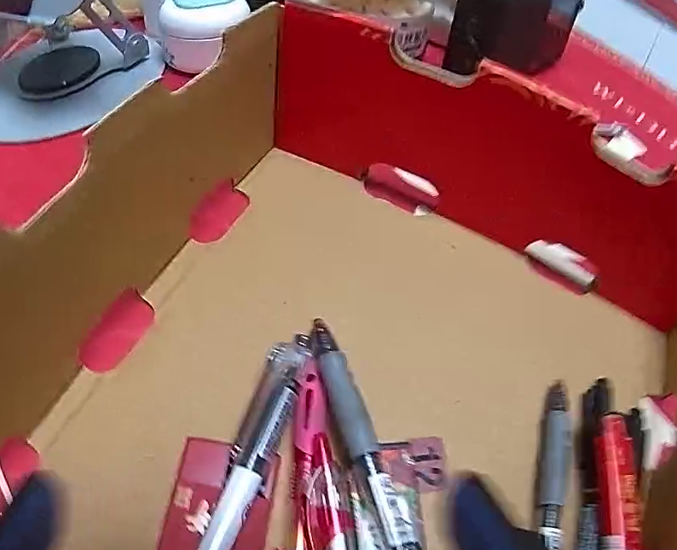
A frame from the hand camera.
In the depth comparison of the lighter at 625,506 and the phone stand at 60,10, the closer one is the lighter.
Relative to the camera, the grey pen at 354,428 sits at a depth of 6.7 inches.
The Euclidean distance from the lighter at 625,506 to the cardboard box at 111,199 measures 8.7 inches.
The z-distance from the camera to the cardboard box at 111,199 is 6.7 inches.
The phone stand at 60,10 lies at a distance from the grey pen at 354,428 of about 10.0 inches.
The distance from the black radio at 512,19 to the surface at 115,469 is 13.5 inches.
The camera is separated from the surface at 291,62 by 9.3 inches.
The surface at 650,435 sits 8.3 inches from the camera.
